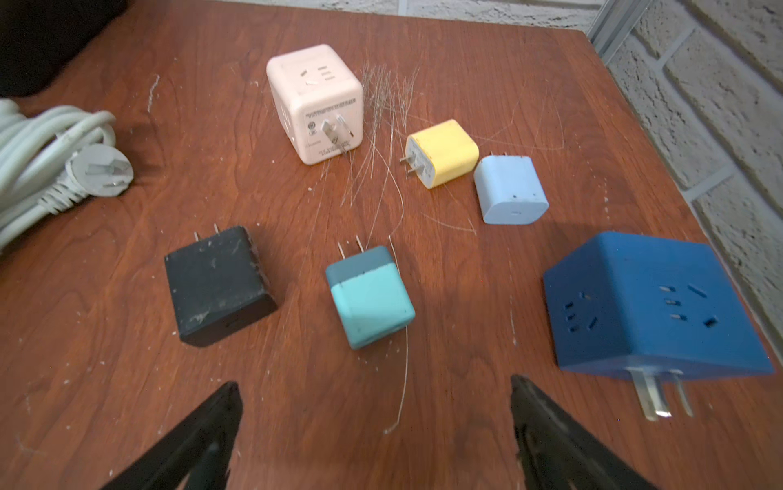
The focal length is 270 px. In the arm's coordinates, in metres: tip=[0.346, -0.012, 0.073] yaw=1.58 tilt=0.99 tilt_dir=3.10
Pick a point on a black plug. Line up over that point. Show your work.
Black plug: pixel (216, 288)
Spot straight below the gripper: (372, 402)
Offset right in the picture ≈ -0.087 m
Offset up in the picture ≈ 0.050 m
Picture right, in the arm's axes = (cos(yaw), sin(yaw)) = (cos(1.58), sin(1.58)) = (-0.009, 1.000)
Picture up, in the arm's axes = (-sin(yaw), cos(yaw)) = (-1.000, -0.009)
Move = offset right × picture right + offset up × picture up = -0.087 × (-0.009, 1.000) + 0.050 × (-1.000, -0.009) = (-0.049, -0.087) m
Target = tip + move = (0.346, -0.012) + (-0.049, -0.087) = (0.297, -0.099) m
Length of the move = √((-0.049)² + (-0.087)²) = 0.100 m
Lined up already (within 0.02 m)? 0.100 ≥ 0.02, so no
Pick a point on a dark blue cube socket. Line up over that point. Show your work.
Dark blue cube socket: pixel (653, 305)
Spot straight below the gripper: (372, 402)
Offset right in the picture ≈ 0.125 m
Offset up in the picture ≈ 0.037 m
Picture right, in the arm's axes = (cos(yaw), sin(yaw)) = (cos(1.58), sin(1.58)) = (-0.009, 1.000)
Picture up, in the arm's axes = (-sin(yaw), cos(yaw)) = (-1.000, -0.009)
Move = offset right × picture right + offset up × picture up = 0.125 × (-0.009, 1.000) + 0.037 × (-1.000, -0.009) = (-0.038, 0.125) m
Target = tip + move = (0.346, -0.012) + (-0.038, 0.125) = (0.308, 0.113) m
Length of the move = √((-0.038)² + 0.125²) = 0.131 m
Lined up already (within 0.02 m)? 0.131 ≥ 0.02, so no
